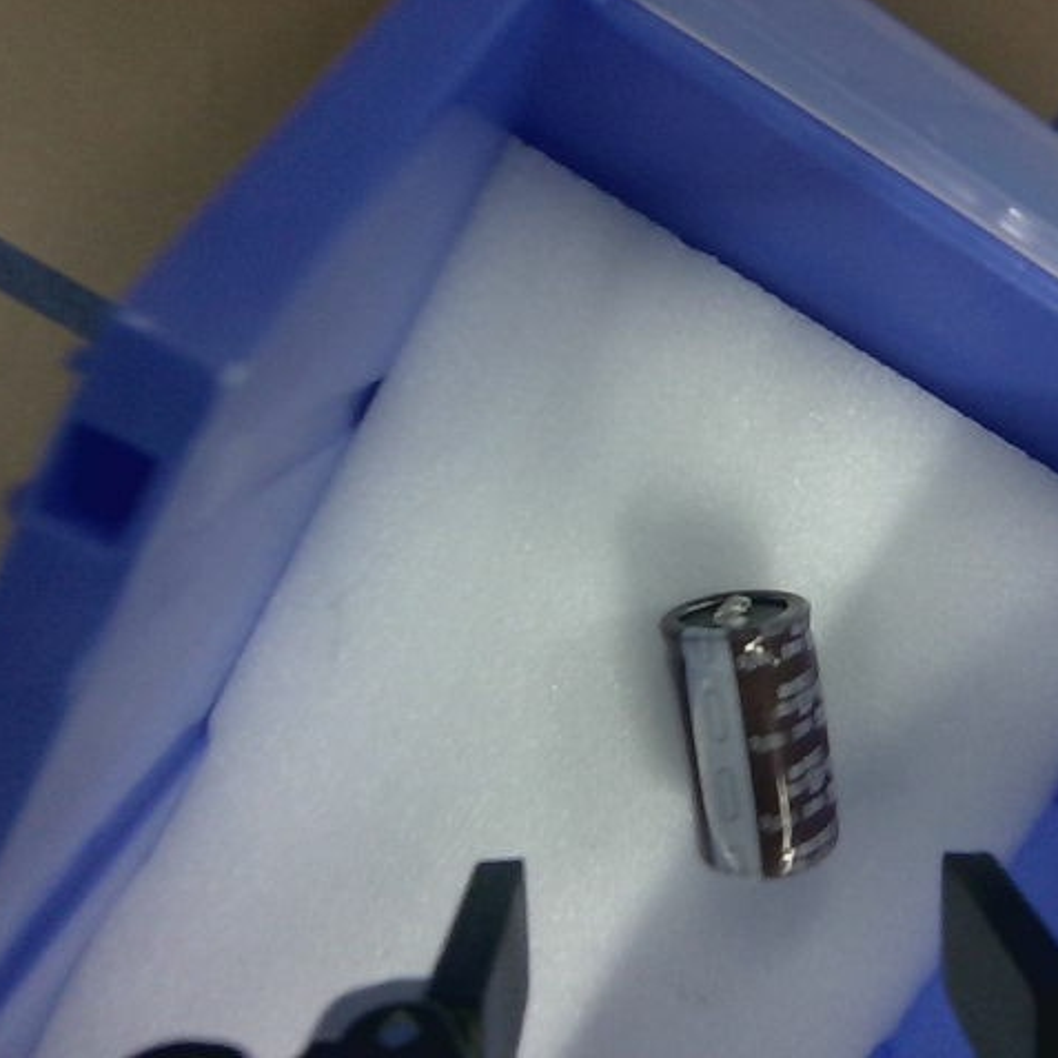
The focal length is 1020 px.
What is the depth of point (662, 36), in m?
0.153
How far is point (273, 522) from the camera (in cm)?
17.2
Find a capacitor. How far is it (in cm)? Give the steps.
Location: (741, 646)
Edge pixels: (731, 592), (773, 877)
Span in the image = sqrt((773 - 731)^2 + (877 - 592)^2) = 288 px
Actual span: about 6.3 cm
Depth = focal length * actual span / span in the image = 1020 * 6.3 / 288 = 22.3 cm
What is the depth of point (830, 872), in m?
0.250
